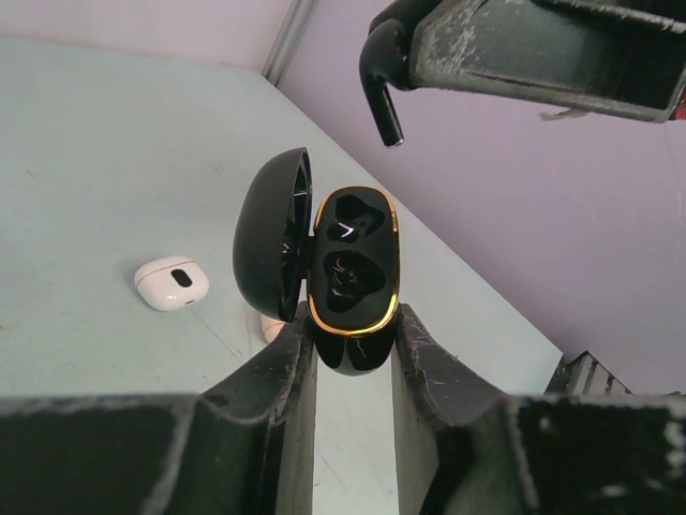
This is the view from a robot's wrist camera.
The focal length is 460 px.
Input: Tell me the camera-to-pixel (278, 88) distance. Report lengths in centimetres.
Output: Around 88.8 cm.
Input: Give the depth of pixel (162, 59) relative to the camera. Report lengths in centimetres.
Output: Around 69.1 cm.
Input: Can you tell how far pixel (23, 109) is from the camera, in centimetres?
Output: Around 46.4 cm.
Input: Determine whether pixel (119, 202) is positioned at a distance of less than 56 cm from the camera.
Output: Yes.
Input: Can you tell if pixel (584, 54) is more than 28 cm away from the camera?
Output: No.
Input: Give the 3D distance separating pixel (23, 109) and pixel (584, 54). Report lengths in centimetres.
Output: Around 51.9 cm.
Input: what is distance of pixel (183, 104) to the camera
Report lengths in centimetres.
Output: Around 62.4 cm.
